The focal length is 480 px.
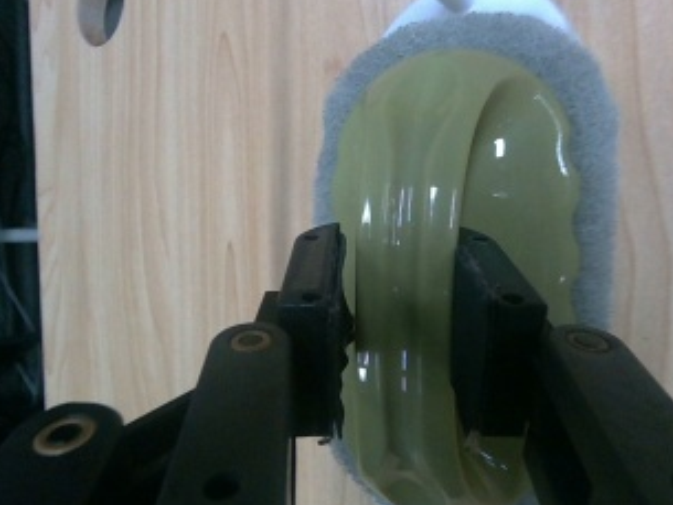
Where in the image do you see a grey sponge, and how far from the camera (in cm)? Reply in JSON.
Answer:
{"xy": [590, 153], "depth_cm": 13.6}

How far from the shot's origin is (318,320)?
0.252ft

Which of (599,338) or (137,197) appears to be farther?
(137,197)

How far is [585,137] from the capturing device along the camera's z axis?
13.2 cm

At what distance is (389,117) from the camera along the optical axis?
101 mm

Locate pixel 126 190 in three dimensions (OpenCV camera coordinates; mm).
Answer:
(-120, -35, 276)

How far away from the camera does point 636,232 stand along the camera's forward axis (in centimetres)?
13.7

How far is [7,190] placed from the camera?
5.550 feet

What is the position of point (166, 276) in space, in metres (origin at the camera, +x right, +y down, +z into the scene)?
(-0.091, 0.013, 0.258)

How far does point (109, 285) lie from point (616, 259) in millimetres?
266

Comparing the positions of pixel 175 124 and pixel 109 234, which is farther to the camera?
pixel 109 234

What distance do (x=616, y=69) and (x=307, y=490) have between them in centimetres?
20.3

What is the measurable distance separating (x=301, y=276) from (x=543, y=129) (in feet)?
0.231

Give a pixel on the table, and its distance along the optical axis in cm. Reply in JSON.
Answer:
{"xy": [210, 153], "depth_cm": 23.5}

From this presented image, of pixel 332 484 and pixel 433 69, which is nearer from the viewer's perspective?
pixel 433 69

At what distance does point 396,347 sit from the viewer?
96 mm

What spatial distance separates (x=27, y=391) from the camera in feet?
5.178

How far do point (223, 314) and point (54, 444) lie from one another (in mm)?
179

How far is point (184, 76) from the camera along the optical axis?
0.244 m
